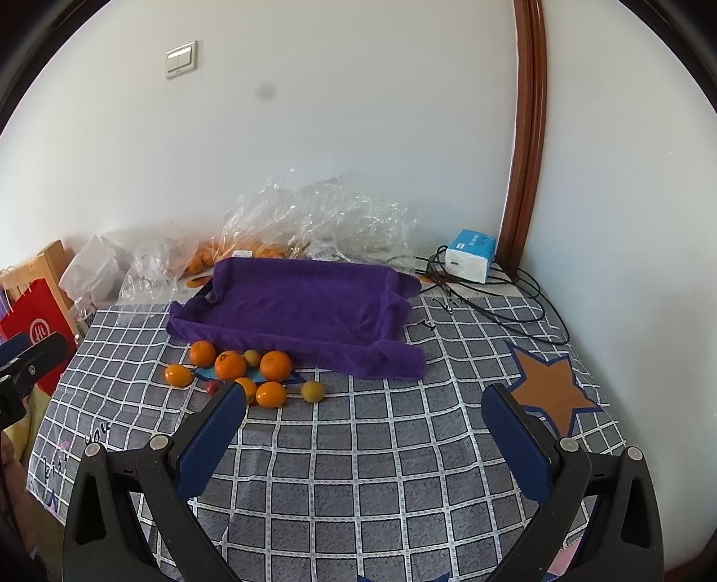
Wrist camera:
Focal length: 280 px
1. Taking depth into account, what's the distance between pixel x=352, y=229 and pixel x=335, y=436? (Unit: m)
Approx. 0.414 m.
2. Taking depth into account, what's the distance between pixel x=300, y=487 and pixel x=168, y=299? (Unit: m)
Approx. 0.424 m.
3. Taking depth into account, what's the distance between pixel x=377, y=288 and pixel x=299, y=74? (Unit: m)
Approx. 0.485 m.
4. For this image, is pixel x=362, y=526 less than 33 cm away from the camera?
Yes.
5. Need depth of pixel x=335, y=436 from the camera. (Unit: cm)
Approx. 26.4 cm.
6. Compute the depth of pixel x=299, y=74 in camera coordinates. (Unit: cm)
Approx. 44.4 cm.
